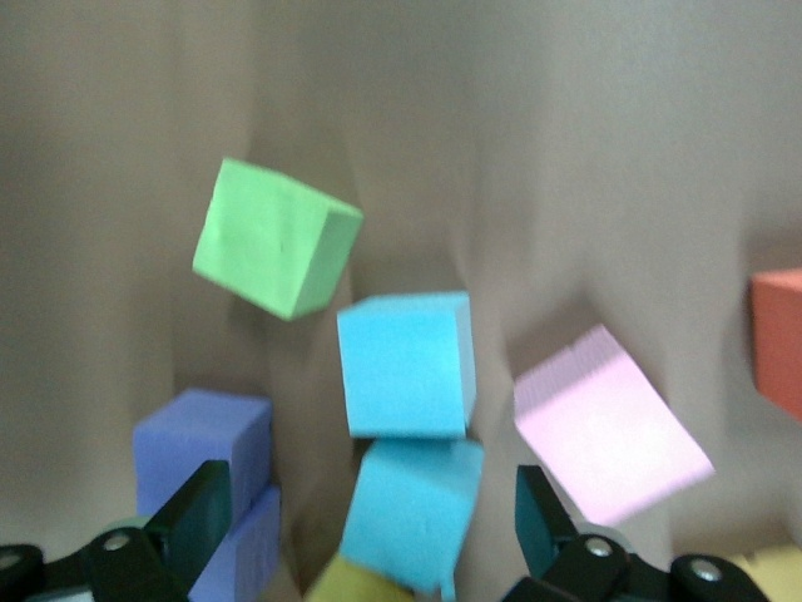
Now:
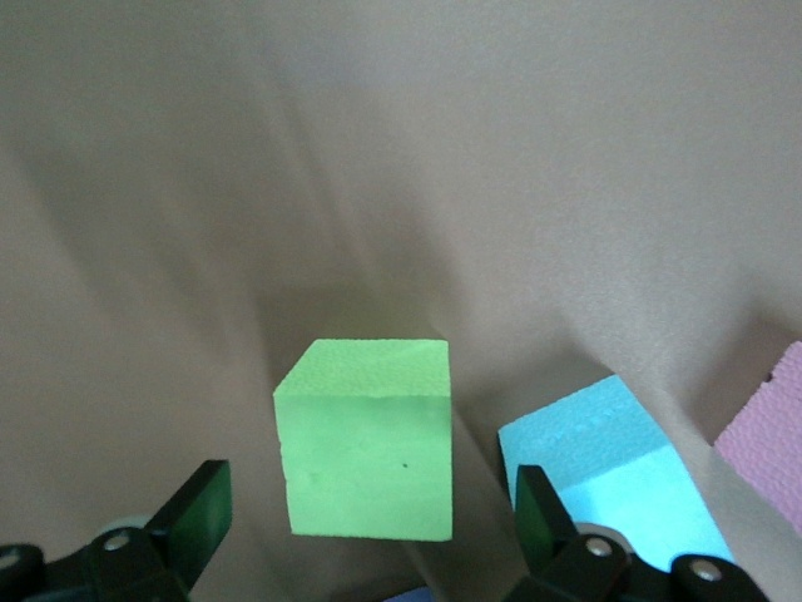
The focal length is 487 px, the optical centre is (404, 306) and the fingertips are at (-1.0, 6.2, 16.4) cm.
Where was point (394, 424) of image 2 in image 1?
[287, 216]
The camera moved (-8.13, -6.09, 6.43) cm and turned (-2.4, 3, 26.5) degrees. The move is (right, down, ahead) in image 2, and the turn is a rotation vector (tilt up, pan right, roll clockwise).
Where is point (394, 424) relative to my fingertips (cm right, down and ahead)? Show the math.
In image 1: (287, 216)
Lens distortion: small
Corrected for the turn = (287, 216) rotated by (2.4, -3, -26.5) degrees = (226, 263)
Disparity in x = 226 − 394 = -168 px
Pixels from centre = 226 − 404 = -178 px
Depth = (focal length × move right − pixels from centre × move ahead) ÷ disparity = (487 × (-8.13) − (-178) × 6.43) ÷ (-168) = (-3959.31 − (-1144.54)) ÷ (-168) = -2814.77 ÷ (-168) = 16.8 cm
Right of the camera = (x − centre x) × depth ÷ focal length = (394 − 404) × 16.8 ÷ 487 = -0.3 cm
Down from the camera = (y − centre y) × depth ÷ focal length = (424 − 306) × 16.8 ÷ 487 = 4.1 cm
From the fingertips = (right, down, depth) − fingertips = (-0.3, 4.1, 16.8) − (-1.0, 6.2, 16.4) = (0.7, -2.1, 0.4) cm
Between the fingers? no
